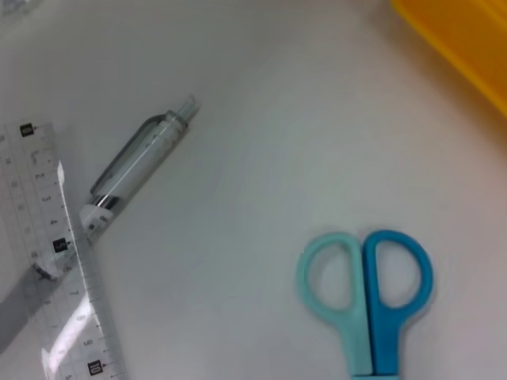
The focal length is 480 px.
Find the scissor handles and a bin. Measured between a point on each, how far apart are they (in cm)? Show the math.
Scissor handles: at (369, 277), depth ≈ 18.6 cm
Bin: at (467, 40), depth ≈ 17.1 cm
Difference across the image ≈ 9.2 cm
Depth difference = 18.6 - 17.1 = 1.5 cm
Total distance = sqrt(difference across the image^2 + depth difference^2) = sqrt(9.2^2 + 1.5^2) = 9.3 cm
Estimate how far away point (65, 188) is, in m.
0.203
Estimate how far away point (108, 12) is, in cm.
22.7
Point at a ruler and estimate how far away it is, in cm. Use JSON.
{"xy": [67, 317], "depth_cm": 19.2}
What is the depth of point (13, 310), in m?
0.195
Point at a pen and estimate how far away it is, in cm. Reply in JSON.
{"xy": [135, 169], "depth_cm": 20.2}
